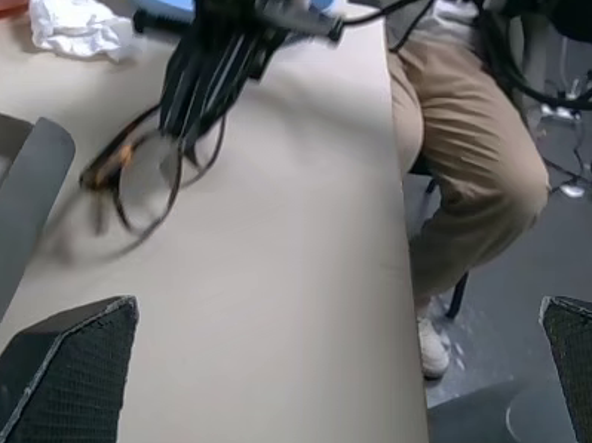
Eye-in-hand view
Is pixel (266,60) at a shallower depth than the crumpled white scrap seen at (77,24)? Yes
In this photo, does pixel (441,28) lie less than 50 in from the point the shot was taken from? Yes
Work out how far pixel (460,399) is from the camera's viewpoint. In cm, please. 43.8 cm
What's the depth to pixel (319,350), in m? 0.248 m
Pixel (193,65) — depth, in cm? 28.3 cm
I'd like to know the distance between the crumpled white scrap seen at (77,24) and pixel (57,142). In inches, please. 7.1 in
